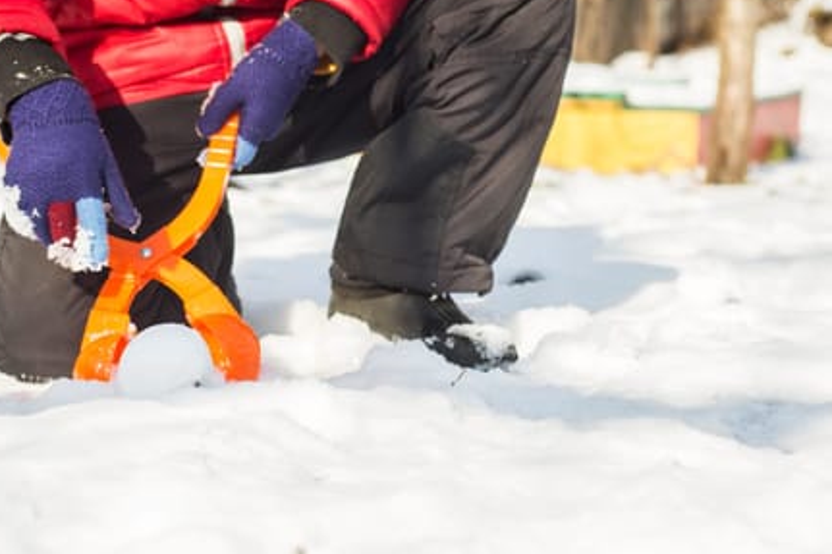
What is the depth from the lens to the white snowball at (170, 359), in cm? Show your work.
Edges: (113, 376), (215, 376)
Real size across the view ≈ 10.9 cm
Size in pixels = 215 − 113 = 102 px
Focal length ≈ 2570 px
Depth = focal length × real size / size in pixels = 2570 × 10.9 / 102 = 274.6 cm
